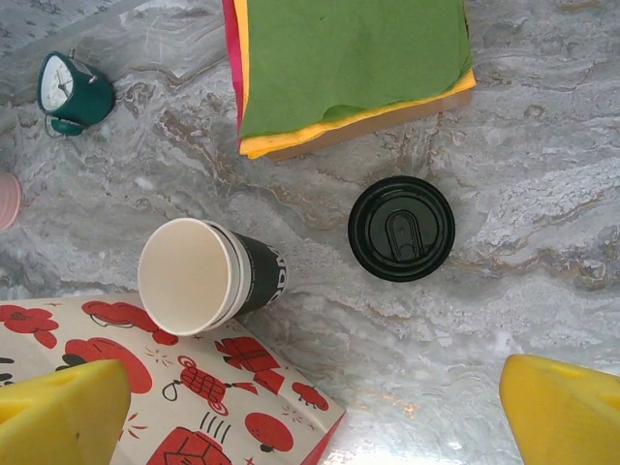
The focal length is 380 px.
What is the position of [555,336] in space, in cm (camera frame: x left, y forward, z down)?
(-19.4, 29.7, 8.2)

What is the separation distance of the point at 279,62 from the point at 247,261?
0.192 m

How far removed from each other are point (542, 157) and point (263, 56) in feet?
0.874

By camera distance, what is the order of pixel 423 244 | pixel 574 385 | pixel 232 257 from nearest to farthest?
1. pixel 574 385
2. pixel 232 257
3. pixel 423 244

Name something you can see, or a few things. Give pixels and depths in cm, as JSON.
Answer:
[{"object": "red-and-white paper bag", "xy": [145, 387], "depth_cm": 23.2}, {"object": "takeout coffee cup", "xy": [208, 277], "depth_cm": 28.6}, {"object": "round black lid", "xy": [401, 229], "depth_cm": 33.6}]

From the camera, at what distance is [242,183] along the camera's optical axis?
42.4 centimetres

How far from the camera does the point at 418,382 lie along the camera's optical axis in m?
0.333

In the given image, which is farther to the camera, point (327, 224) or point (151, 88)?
point (151, 88)

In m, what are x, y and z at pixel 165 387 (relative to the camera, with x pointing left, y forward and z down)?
(0.094, 0.241, 0.100)

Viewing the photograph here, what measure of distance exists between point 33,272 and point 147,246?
0.378m

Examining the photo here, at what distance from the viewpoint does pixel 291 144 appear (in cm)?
32.6

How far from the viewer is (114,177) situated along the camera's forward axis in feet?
1.651

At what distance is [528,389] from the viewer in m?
0.083

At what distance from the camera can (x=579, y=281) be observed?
0.965ft

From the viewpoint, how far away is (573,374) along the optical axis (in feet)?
0.256

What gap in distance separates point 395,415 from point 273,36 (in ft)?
1.218

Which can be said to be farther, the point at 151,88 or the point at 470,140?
the point at 151,88

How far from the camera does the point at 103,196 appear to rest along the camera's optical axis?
508mm
